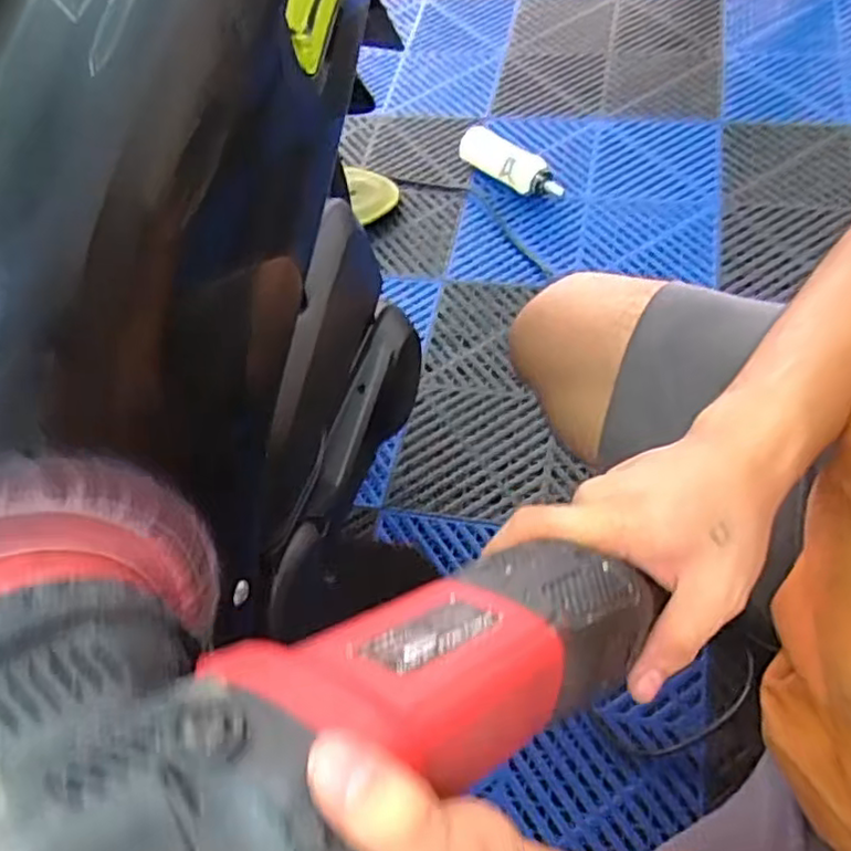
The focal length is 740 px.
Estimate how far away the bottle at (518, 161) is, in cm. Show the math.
Opposite edges: (460, 139), (564, 195)
True size ≈ 19.5 cm
Apparent size = √((564 - 460)² + (195 - 139)²) = 118 px
Distance from the camera = focal length · true size / apparent size = 740 · 19.5 / 118 = 122.3 cm
